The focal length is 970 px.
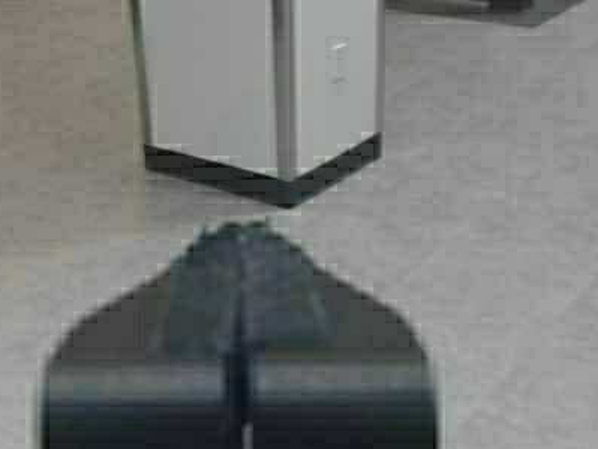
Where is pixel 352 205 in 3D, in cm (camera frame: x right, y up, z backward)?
(16.5, 5.8, -297.9)

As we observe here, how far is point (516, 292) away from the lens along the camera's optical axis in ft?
8.191

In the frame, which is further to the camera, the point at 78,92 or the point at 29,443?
the point at 78,92

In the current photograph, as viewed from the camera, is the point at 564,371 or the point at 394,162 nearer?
the point at 564,371

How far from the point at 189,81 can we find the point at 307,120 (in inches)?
16.30

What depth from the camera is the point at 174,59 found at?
306.4 cm

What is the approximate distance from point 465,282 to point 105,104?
1.975m

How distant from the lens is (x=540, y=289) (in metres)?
2.503

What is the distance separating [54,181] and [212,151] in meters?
0.561

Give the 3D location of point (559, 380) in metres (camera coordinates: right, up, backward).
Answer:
(0.573, -0.345, -2.152)

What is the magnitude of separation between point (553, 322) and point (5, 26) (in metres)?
3.845

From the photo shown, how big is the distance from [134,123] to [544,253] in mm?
1747

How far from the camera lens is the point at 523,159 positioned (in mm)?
3292

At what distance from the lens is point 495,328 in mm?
2347

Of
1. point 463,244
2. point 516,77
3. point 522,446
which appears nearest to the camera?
point 522,446

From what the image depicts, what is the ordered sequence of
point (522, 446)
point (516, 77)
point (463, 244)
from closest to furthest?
point (522, 446) < point (463, 244) < point (516, 77)

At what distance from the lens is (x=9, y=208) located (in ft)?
10.026

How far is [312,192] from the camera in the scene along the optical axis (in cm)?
303.7

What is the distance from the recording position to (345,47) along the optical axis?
3.021 metres

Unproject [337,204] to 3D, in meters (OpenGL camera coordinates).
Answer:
(0.119, 0.063, -2.994)

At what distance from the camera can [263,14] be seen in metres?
2.783

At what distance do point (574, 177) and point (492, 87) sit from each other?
94.0 centimetres
